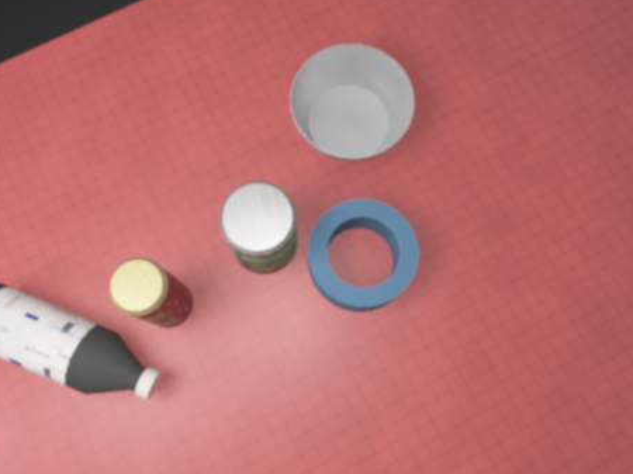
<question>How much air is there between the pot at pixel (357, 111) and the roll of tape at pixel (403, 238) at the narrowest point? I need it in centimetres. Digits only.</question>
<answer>4</answer>
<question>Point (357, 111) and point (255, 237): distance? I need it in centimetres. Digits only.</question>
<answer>24</answer>
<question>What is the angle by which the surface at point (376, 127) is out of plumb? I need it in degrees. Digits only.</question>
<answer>90</answer>
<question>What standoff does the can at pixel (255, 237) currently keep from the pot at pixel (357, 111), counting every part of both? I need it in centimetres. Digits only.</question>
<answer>7</answer>
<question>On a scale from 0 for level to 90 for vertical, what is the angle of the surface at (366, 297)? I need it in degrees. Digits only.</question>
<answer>0</answer>
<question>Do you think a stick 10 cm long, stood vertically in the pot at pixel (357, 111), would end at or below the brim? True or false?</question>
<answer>False.</answer>
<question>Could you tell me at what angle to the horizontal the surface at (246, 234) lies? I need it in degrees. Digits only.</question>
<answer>0</answer>
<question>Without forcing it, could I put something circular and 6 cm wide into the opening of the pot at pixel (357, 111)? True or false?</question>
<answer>True.</answer>
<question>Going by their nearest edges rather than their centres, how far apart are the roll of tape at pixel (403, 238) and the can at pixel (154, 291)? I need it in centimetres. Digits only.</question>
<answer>13</answer>
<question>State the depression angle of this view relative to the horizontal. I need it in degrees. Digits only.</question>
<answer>76</answer>
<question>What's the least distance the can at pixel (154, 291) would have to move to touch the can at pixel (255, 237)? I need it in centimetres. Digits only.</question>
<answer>6</answer>
